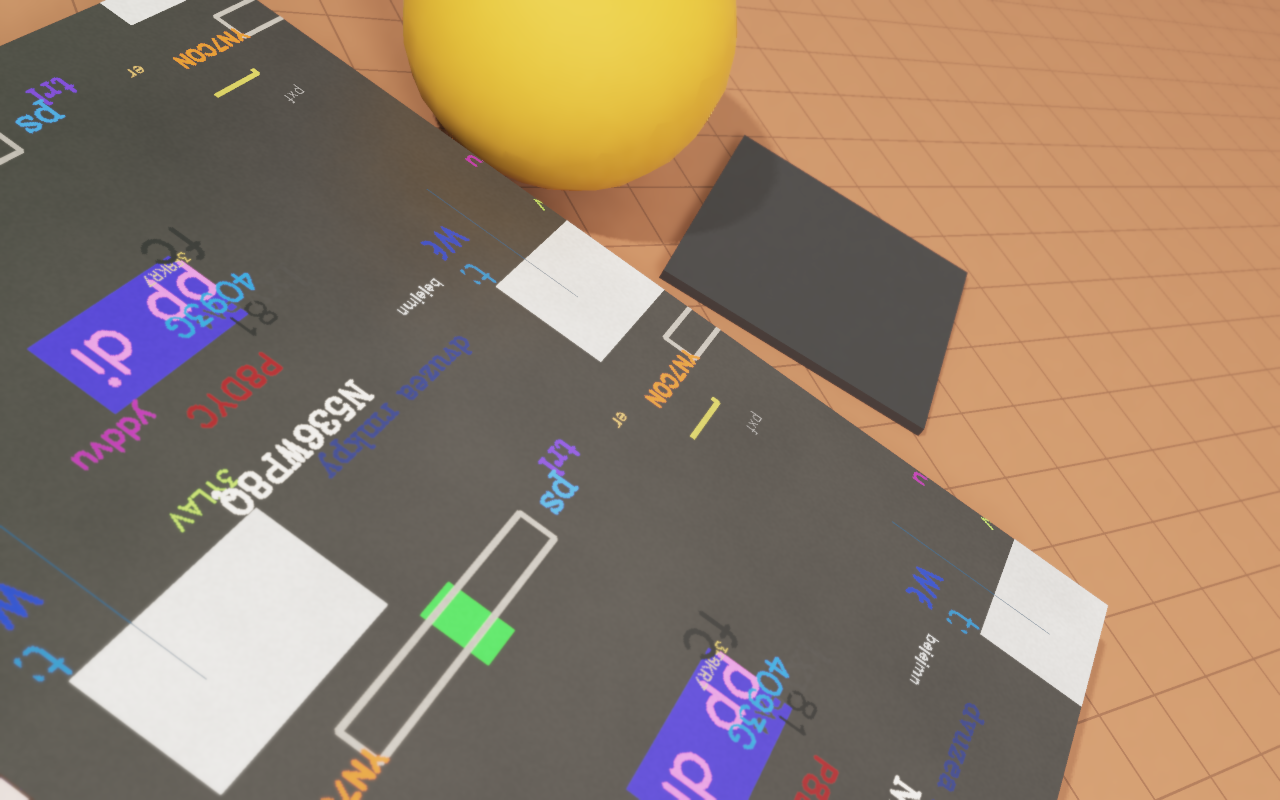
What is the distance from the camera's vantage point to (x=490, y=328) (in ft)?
0.74

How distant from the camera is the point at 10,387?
0.18 meters

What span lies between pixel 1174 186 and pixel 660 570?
0.905 feet

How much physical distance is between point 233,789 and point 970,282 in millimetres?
226

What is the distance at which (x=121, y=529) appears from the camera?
6.86 inches

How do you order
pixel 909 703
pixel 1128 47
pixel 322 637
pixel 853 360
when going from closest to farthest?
pixel 322 637 < pixel 909 703 < pixel 853 360 < pixel 1128 47

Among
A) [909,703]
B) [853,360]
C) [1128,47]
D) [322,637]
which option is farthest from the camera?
[1128,47]

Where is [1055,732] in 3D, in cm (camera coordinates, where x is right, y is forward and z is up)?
(6.6, 22.1, -5.3)

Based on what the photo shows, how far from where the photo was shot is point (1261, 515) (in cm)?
31.9

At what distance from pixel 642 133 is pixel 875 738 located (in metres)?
0.12

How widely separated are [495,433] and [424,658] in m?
0.04

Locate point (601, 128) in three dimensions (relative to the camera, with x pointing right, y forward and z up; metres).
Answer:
(-0.007, 0.251, 0.049)

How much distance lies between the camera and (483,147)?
0.26 meters

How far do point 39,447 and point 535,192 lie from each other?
0.13 meters

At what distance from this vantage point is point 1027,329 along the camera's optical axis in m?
0.33

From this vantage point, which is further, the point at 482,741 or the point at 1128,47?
the point at 1128,47

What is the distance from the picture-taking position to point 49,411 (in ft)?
0.59

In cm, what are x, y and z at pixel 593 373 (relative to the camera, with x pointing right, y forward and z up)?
(-0.8, 23.0, 0.4)

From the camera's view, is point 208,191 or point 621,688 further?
point 208,191

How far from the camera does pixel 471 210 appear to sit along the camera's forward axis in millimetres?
243

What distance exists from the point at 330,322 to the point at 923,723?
0.11 meters

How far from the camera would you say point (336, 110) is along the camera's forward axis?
0.805ft
